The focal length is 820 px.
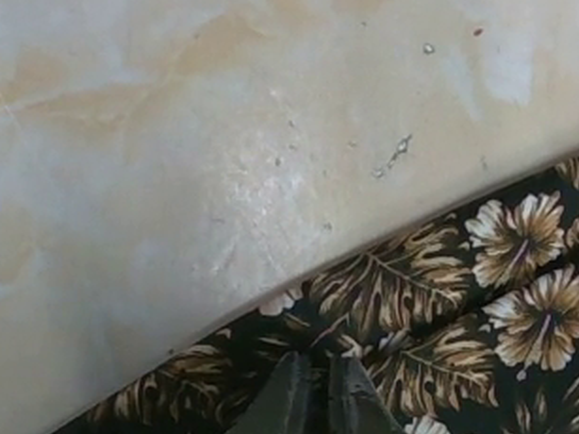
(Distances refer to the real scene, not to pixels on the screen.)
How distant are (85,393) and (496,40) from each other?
0.342 ft

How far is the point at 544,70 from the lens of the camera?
0.559 feet

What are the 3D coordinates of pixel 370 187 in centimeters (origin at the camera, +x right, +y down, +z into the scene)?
(1.6, -0.5, 15.6)

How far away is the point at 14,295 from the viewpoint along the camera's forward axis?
5.18 inches

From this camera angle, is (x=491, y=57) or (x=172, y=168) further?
(x=491, y=57)

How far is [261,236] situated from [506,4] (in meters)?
0.07

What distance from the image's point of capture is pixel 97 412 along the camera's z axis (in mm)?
135

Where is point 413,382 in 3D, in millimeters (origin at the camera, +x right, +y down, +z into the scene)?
(24, 32, 156)

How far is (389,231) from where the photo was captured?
158 millimetres

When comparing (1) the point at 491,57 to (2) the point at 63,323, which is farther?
(1) the point at 491,57

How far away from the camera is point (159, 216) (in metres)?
0.14

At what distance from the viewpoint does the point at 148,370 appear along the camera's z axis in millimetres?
141

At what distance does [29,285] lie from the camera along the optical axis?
13.2 cm

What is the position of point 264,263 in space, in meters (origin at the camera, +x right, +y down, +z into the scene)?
(-0.004, 0.009, 0.149)

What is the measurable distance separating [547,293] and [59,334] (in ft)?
0.32

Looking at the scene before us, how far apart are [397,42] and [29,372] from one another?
89 millimetres

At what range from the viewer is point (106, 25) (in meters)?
0.14

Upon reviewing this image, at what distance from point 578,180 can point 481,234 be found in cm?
2.7

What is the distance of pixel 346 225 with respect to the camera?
0.15m

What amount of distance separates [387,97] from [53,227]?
6.6cm
